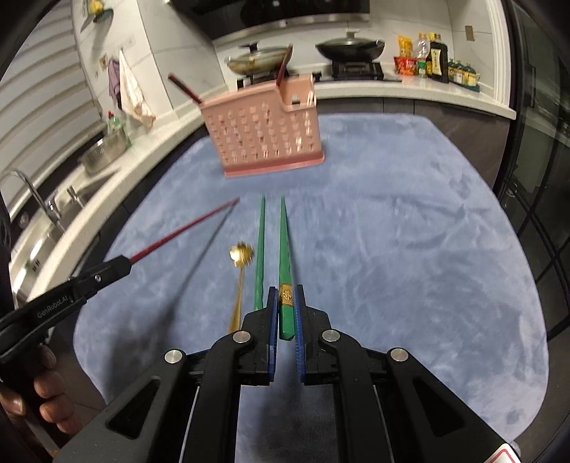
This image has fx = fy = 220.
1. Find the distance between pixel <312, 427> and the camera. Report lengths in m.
Approximately 0.123m
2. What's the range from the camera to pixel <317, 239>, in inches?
Approximately 9.8in
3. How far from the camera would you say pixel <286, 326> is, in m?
Approximately 0.106m
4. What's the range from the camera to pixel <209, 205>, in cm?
Approximately 34.1cm
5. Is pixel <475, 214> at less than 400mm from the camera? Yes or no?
Yes
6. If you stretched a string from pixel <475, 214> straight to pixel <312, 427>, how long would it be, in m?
Approximately 0.308m
